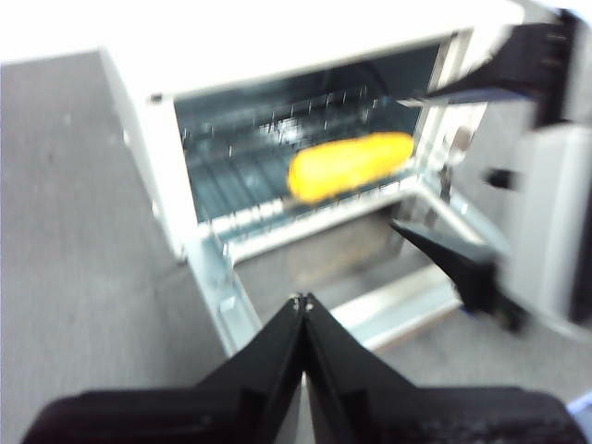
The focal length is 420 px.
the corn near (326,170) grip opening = 4.8 cm
